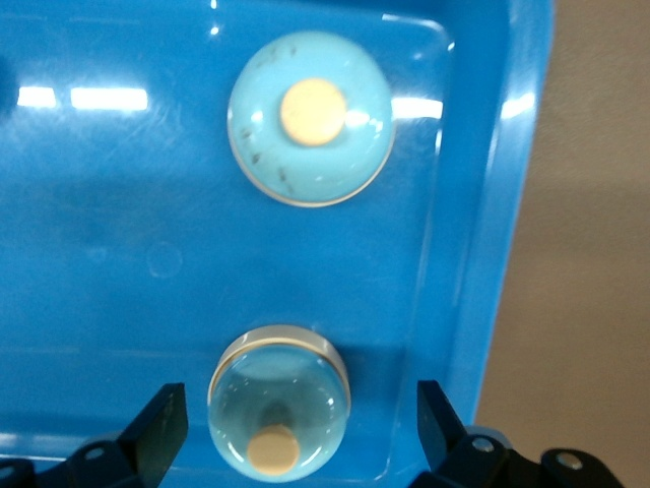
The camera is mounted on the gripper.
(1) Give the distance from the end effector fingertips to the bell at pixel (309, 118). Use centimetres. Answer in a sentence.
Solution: The distance separating the bell at pixel (309, 118) from the fingertips is 10.8 centimetres.
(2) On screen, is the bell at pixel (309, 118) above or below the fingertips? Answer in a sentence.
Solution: In the picture, the bell at pixel (309, 118) is above the fingertips.
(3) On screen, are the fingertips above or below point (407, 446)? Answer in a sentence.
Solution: In the picture, the fingertips are above point (407, 446).
